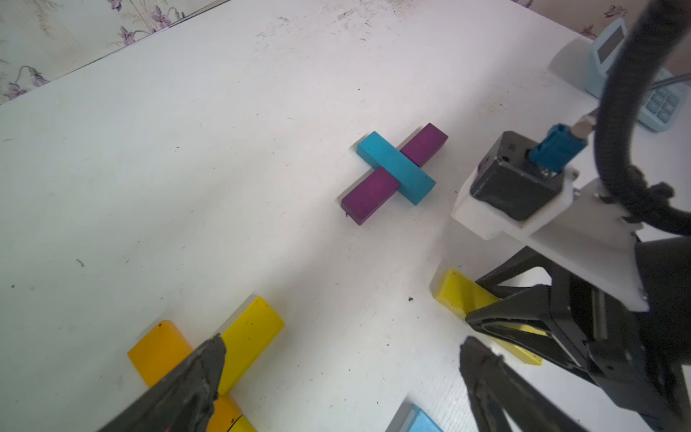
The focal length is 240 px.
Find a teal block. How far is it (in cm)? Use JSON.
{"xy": [378, 152], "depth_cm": 26.8}
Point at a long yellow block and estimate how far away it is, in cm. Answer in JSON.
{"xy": [459, 294], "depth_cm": 20.8}
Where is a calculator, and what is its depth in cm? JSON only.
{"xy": [603, 59], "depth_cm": 33.7}
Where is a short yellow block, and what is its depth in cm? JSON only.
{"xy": [255, 327], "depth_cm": 19.0}
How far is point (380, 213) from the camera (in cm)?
25.4
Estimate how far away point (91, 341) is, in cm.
19.3
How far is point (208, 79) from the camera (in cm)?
32.3
